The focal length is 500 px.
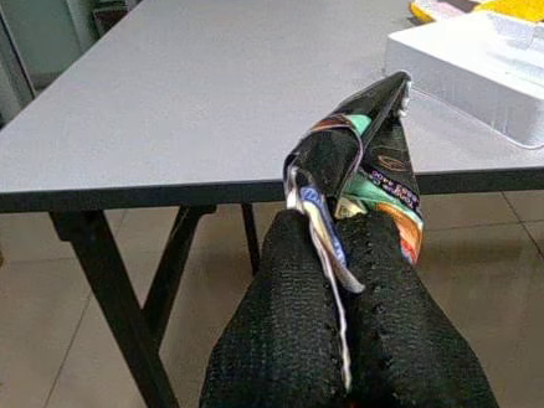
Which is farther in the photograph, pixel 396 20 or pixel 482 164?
pixel 396 20

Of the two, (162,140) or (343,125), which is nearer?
(343,125)

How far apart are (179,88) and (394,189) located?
360 mm

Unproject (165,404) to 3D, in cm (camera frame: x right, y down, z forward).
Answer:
(-11.9, 22.6, 57.2)

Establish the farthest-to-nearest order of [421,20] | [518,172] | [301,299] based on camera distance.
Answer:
[421,20] → [518,172] → [301,299]

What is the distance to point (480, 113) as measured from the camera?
33.4 centimetres

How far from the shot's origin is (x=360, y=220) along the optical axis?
8.7cm

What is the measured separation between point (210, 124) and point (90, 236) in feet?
0.451

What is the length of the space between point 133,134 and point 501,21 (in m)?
0.307

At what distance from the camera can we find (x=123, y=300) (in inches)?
18.69

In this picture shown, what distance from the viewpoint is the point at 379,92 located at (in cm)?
14.4

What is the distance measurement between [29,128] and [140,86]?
4.02 inches

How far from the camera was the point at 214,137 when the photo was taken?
370mm

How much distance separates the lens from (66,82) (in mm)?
492

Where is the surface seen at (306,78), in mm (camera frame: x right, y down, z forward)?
(30, -109, 433)

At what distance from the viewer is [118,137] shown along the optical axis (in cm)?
39.1

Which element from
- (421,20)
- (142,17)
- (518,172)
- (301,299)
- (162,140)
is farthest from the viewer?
(142,17)

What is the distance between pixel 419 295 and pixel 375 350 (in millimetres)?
11

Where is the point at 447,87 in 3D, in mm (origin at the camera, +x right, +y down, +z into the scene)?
(126, -84, 354)

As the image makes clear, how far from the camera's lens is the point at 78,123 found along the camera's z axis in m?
0.417

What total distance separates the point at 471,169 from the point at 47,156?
29.8 cm

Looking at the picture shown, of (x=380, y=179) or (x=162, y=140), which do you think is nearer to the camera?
(x=380, y=179)

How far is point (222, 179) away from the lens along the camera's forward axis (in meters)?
0.324
